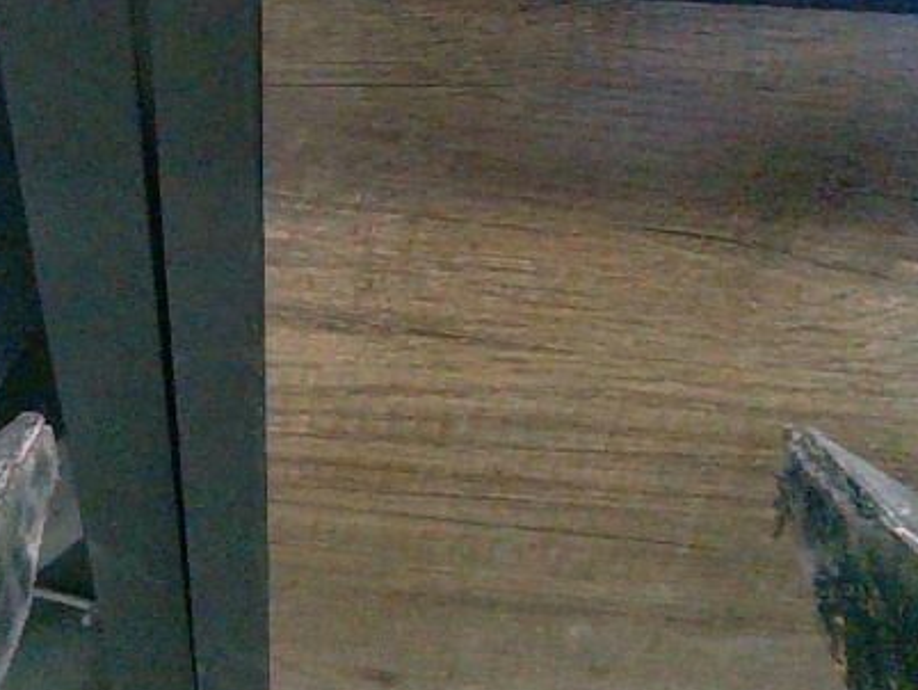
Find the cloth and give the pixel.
Can't see any cloth
